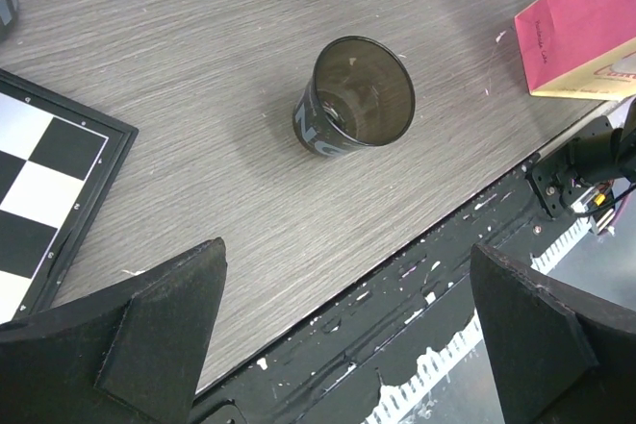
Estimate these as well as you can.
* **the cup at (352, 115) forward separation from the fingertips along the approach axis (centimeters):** 23
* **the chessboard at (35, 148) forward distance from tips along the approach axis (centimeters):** 12
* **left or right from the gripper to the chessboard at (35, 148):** left
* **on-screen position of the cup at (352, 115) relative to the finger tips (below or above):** above
